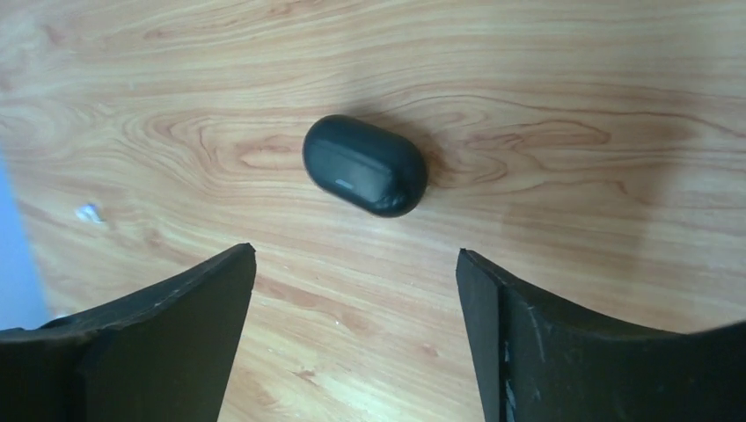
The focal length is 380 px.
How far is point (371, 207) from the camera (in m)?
0.173
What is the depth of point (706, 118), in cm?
12.0
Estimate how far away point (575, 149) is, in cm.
14.3
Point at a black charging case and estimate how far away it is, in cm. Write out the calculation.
Location: (363, 162)
Edges: (347, 201), (381, 129)
Size in pixels = √((381 − 347)² + (201 − 129)²) = 80 px
Real size ≈ 3.7 cm
Depth = focal length × real size / size in pixels = 380 × 3.7 / 80 = 17.6 cm
